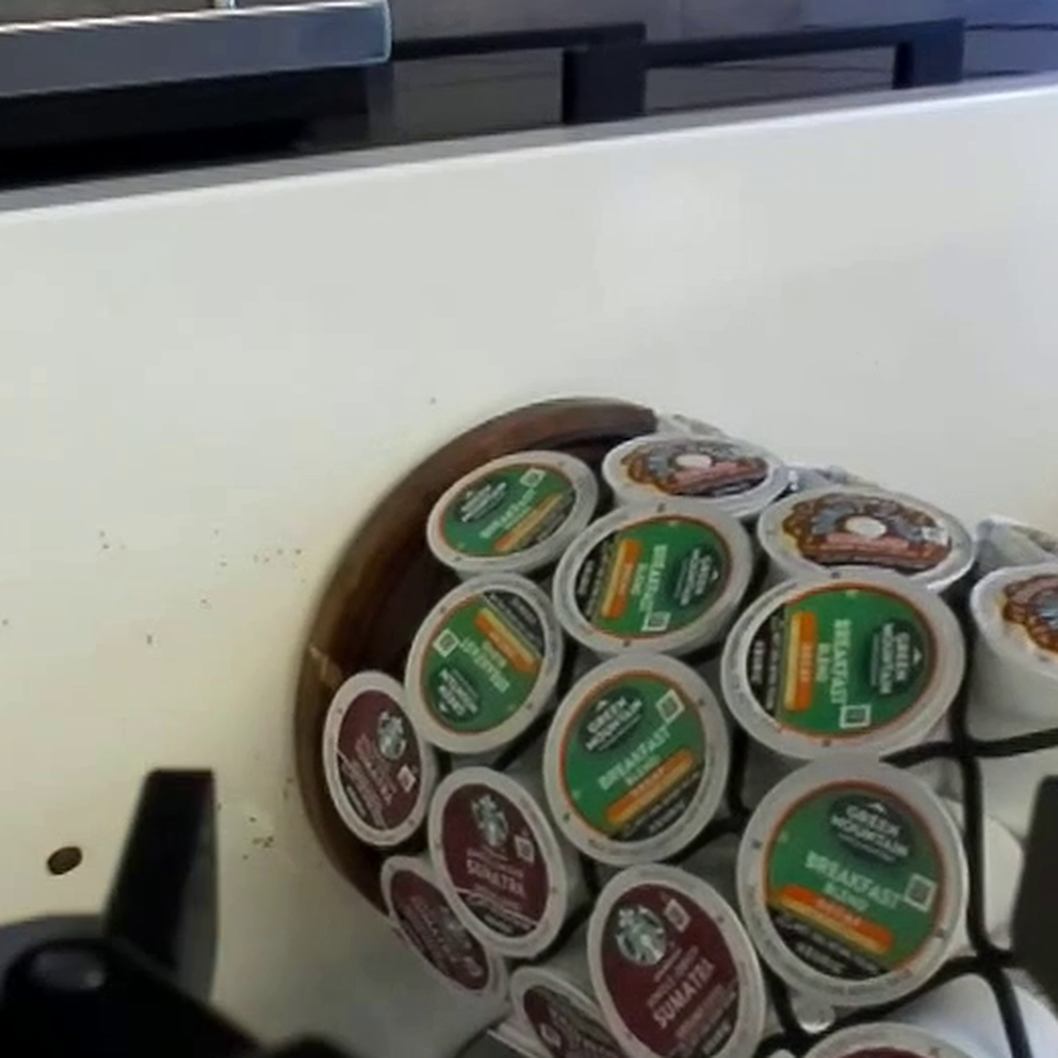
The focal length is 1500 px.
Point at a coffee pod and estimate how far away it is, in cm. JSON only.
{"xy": [492, 653], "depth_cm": 39.7}
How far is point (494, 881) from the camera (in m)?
0.390
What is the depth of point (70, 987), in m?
0.112
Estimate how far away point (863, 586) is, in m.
0.333
